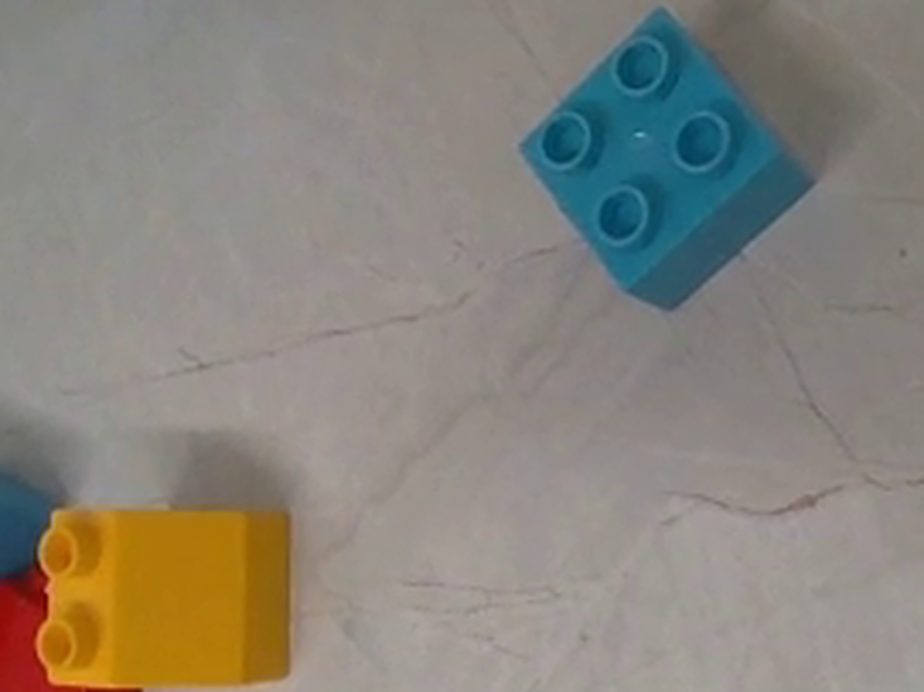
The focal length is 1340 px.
Moving the center of a region of interest from the yellow lego seen at (168, 598) over to the blue square lego seen at (659, 161), is the horizontal move to the right or left?
right
For a vector drawn from the blue square lego seen at (659, 161) to the yellow lego seen at (168, 598) in image coordinates, does its horizontal component point left or right?
left
